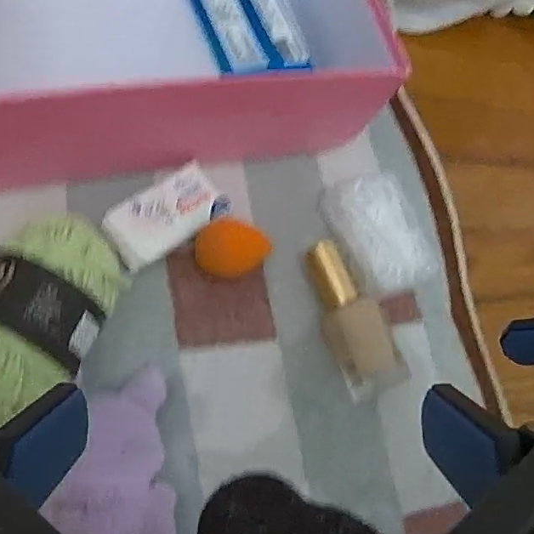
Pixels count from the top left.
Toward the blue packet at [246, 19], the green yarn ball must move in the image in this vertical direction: up.
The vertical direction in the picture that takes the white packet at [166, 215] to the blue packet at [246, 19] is up.
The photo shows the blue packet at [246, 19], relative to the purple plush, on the right.
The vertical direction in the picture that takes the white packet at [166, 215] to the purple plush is down.
